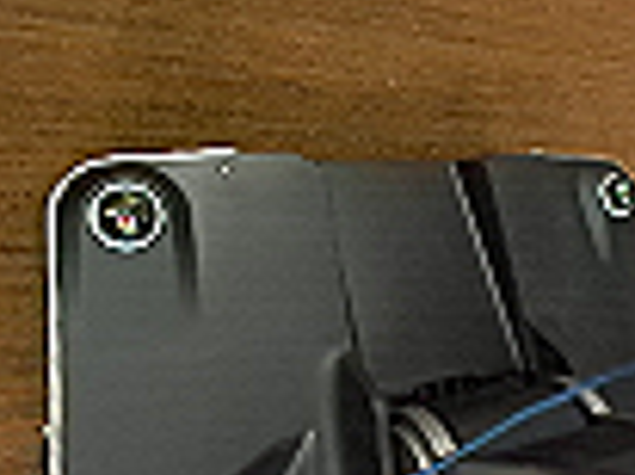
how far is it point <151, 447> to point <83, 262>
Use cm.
15.0cm
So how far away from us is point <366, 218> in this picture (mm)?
589mm
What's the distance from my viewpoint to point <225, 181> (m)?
0.513m
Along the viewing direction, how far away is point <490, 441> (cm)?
39.6cm
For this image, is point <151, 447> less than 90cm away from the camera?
Yes
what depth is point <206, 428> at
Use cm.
45.6cm
